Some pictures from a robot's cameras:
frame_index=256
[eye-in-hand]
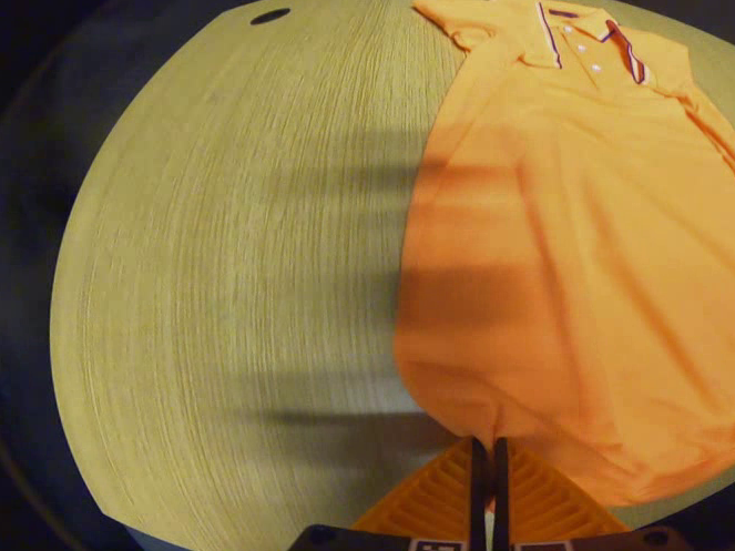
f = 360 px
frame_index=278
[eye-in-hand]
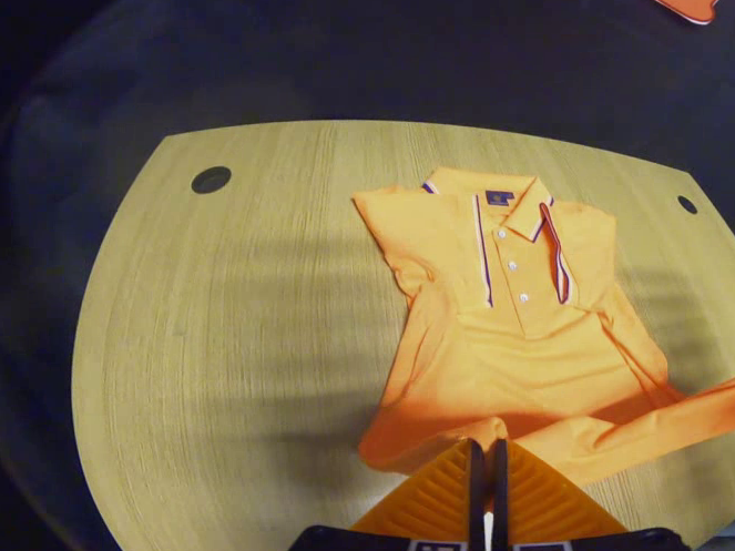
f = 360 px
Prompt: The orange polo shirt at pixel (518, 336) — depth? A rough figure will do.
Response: 13 inches.

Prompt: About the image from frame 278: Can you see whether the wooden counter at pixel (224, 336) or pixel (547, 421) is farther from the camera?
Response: The wooden counter at pixel (224, 336).

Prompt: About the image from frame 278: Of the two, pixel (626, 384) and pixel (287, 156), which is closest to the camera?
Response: Pixel (626, 384).

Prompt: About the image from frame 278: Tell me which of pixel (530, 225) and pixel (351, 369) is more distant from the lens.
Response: Pixel (530, 225).

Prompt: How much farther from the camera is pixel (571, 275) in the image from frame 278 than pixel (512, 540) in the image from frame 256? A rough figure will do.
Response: 12 inches.

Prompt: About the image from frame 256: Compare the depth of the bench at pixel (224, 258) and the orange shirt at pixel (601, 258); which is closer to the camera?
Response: The orange shirt.

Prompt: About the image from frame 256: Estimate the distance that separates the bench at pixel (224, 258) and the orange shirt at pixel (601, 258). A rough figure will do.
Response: 9 inches.

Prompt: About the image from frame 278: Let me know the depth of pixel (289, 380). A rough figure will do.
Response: 12 inches.

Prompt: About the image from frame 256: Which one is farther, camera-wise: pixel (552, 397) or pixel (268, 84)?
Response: Pixel (268, 84).

